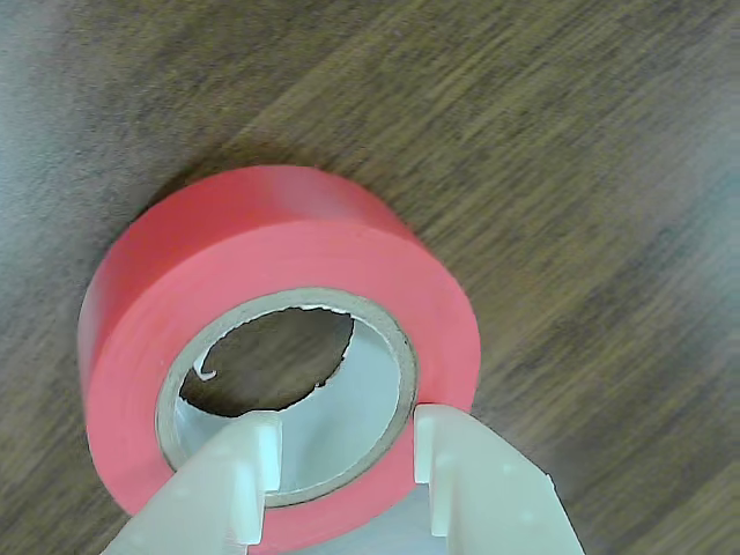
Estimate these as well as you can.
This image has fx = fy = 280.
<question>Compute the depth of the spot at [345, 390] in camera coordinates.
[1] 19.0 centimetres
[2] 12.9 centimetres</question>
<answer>2</answer>
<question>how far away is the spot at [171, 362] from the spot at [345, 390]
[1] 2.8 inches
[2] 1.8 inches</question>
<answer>1</answer>
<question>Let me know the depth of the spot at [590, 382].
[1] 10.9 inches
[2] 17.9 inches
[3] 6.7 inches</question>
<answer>3</answer>
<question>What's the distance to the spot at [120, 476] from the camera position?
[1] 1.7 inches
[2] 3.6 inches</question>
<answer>2</answer>
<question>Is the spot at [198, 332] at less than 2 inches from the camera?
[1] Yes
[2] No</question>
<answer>2</answer>
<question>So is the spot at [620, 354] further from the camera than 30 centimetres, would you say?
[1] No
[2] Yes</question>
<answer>1</answer>
